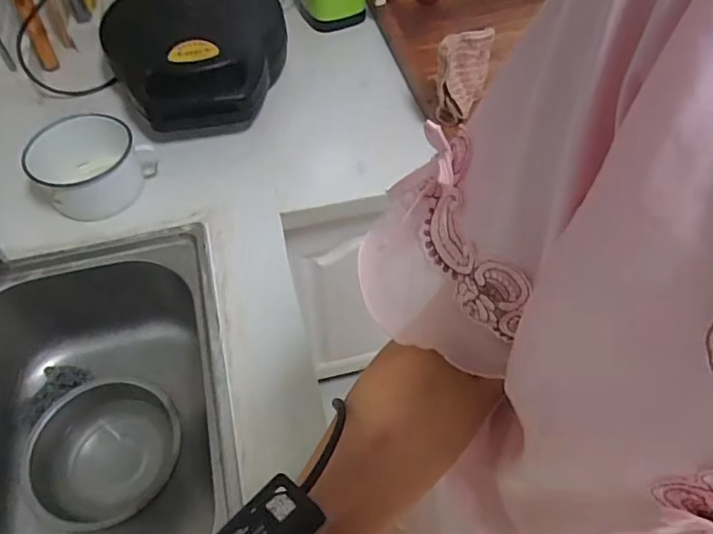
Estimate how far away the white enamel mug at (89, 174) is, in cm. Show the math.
Endpoints: (21, 166), (157, 166)
True span ≈ 20.1 cm
Span in the image = 157 - 21 = 136 px
Focal length ≈ 530 px
Distance = focal length · true span / span in the image = 530 · 20.1 / 136 = 78.3 cm
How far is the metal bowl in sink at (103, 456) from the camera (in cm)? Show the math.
Endpoints: (25, 456), (179, 456)
True span ≈ 21.7 cm
Span in the image = 179 - 25 = 154 px
Distance = focal length · true span / span in the image = 530 · 21.7 / 154 = 74.7 cm
